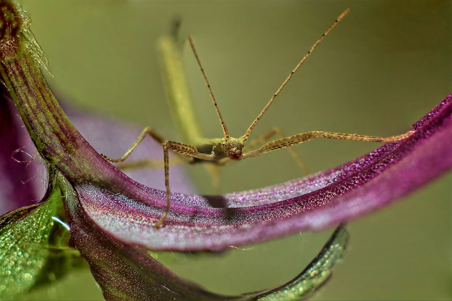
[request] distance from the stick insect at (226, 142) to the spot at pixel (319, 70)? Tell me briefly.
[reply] Best guess: 0.013 m.
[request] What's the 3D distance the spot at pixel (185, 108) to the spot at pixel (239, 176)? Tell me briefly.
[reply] Around 0.011 m.
